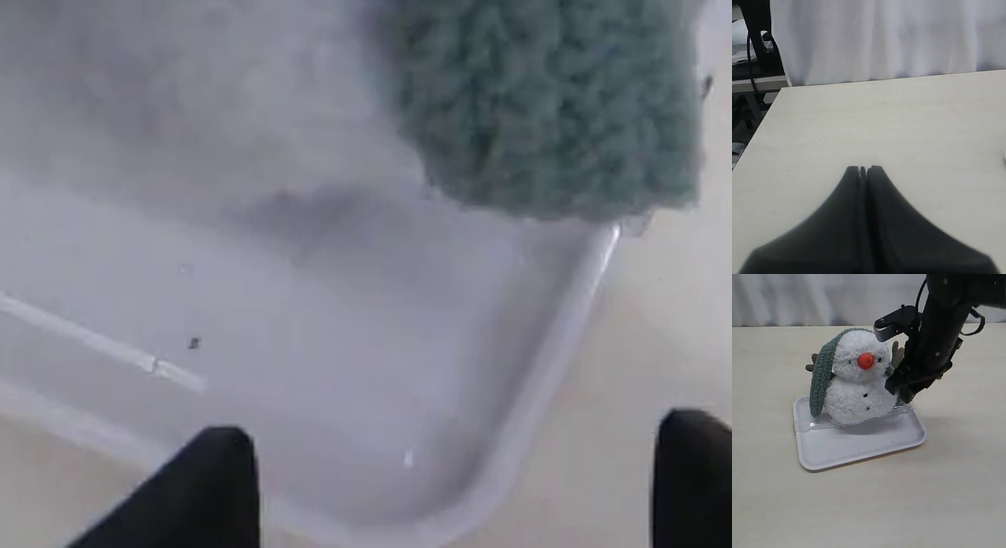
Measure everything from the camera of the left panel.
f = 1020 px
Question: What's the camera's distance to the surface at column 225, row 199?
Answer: The surface at column 225, row 199 sits about 22.3 cm away.

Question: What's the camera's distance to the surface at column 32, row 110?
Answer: The surface at column 32, row 110 sits about 21.9 cm away.

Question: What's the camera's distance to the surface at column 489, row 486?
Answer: The surface at column 489, row 486 sits about 23.4 cm away.

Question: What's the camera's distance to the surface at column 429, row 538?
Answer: The surface at column 429, row 538 sits about 23.6 cm away.

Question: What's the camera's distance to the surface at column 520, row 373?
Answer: The surface at column 520, row 373 sits about 22.9 cm away.

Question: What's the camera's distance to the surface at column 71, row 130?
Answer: The surface at column 71, row 130 sits about 22.0 cm away.

